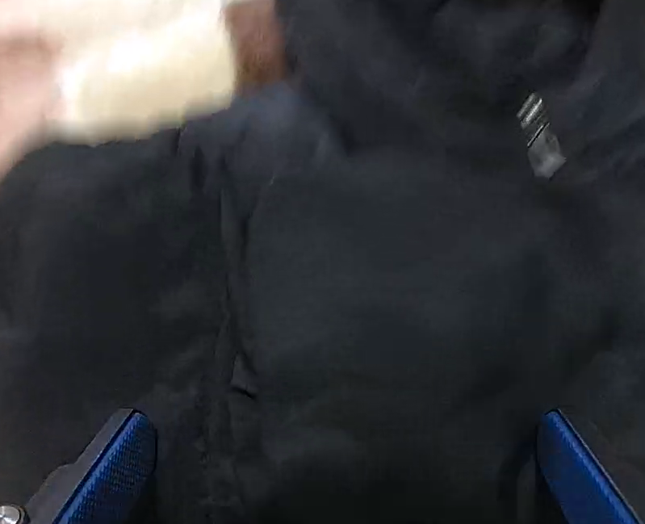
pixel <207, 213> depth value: 18 centimeters
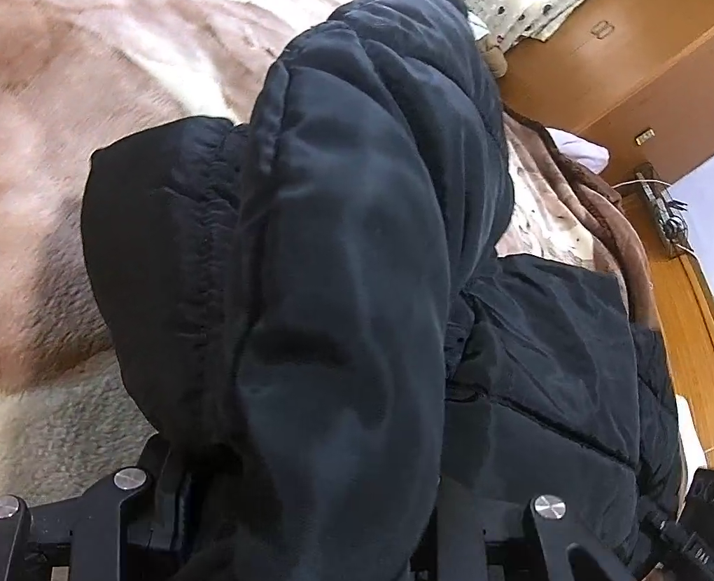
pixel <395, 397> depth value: 8 centimeters
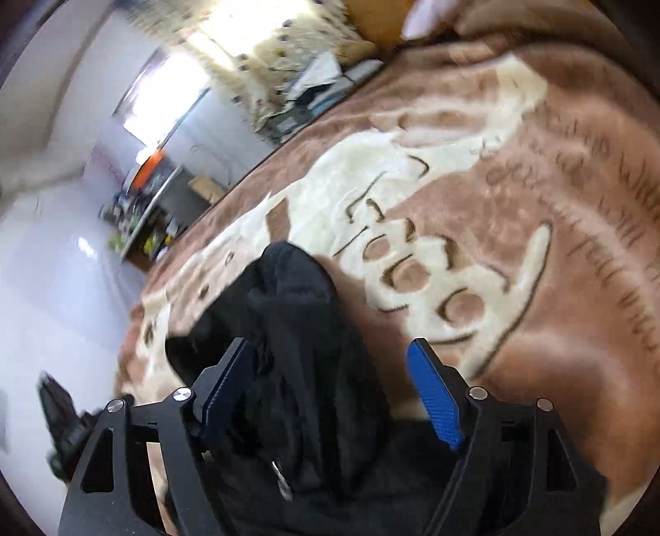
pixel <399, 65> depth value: 55 centimeters
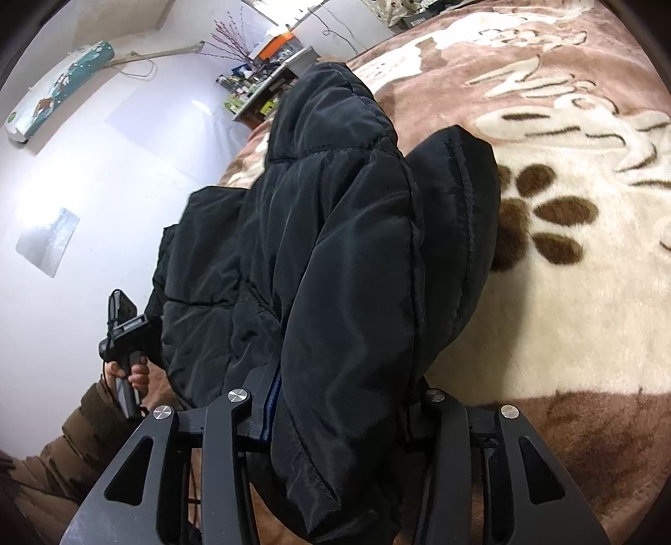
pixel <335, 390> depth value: 6 centimeters
